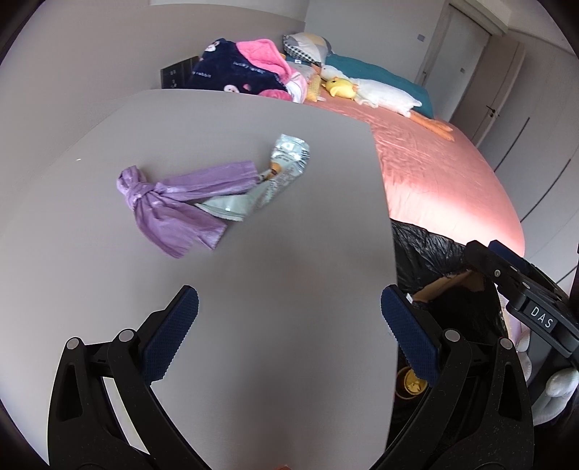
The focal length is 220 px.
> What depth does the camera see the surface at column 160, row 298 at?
13.7cm
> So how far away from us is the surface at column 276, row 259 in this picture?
17.4cm
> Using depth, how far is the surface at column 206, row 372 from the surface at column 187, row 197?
13.1cm
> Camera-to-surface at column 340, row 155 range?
28.0cm
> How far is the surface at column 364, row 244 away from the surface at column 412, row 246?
22.2cm
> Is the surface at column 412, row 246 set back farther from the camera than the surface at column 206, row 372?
yes
